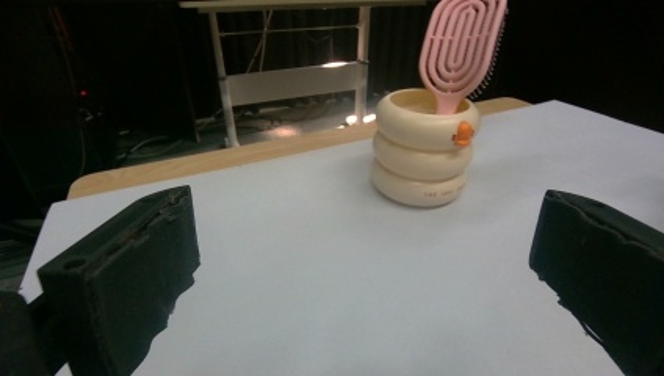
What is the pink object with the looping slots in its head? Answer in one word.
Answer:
Hairbrush
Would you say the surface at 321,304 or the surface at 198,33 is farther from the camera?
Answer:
The surface at 198,33.
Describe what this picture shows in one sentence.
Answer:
A pink hairbrush stands in a cream ringed container with a small orange beak-like detail on a white-covered table, with two dark gripper fingers in the foreground.
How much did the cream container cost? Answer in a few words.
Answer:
Can't tell from the photo.
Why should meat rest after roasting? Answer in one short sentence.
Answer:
Resting helps the meat keep its juices when it is cut.
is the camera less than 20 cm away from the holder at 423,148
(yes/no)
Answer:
No.
